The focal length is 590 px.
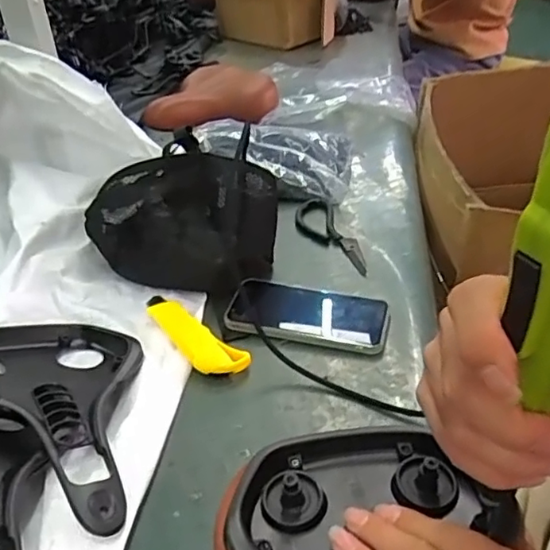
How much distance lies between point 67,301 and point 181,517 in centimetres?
28.4

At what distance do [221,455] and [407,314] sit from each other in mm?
244

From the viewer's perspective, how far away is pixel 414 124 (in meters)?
1.028

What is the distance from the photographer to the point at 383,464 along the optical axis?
42.2 centimetres

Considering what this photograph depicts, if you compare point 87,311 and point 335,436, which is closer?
point 335,436

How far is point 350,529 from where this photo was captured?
369mm

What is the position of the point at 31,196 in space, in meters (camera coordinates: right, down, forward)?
(-0.293, -0.094, 0.706)

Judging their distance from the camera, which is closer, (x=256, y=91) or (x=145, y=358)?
(x=145, y=358)

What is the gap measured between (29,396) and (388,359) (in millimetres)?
323

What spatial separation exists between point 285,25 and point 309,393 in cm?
106.5

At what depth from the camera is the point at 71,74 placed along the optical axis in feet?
2.441

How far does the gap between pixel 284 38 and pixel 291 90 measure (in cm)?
29.4

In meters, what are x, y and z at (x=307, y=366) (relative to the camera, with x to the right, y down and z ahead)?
(0.031, 0.088, 0.565)

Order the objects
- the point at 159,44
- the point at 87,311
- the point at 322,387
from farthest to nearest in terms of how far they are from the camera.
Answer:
the point at 159,44
the point at 87,311
the point at 322,387

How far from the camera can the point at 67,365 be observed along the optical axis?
0.572m

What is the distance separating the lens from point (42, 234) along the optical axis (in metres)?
0.668

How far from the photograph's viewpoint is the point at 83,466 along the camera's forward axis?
47.7 cm

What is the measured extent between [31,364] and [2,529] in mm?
186

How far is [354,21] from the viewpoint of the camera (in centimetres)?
150.5

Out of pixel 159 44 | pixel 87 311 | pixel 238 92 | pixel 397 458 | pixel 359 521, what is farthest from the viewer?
pixel 159 44

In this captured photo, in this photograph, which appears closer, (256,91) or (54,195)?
(54,195)

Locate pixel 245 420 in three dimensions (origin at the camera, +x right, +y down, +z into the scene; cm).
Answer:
(-2.6, 12.8, 51.7)

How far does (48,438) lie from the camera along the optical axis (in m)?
0.453
